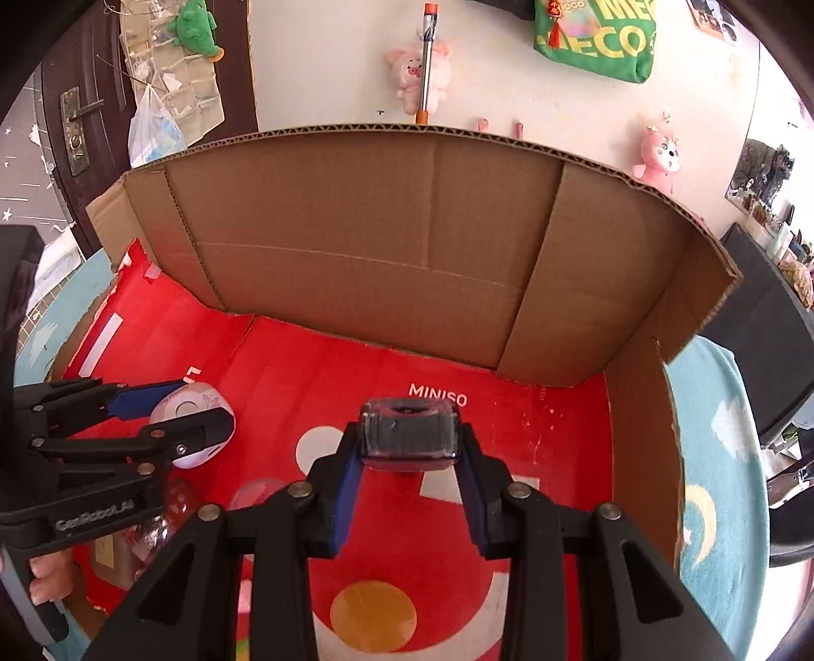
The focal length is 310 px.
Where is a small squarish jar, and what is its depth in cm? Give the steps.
Location: (407, 435)
Endpoints: (357, 434), (458, 434)
Span in pixels = 458 - 357 = 101 px
Real span: about 3.5 cm
Distance from the camera = focal length * real span / span in pixels = 310 * 3.5 / 101 = 10.7 cm
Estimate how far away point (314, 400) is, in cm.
18.0
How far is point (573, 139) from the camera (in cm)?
68.3
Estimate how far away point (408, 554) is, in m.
0.13
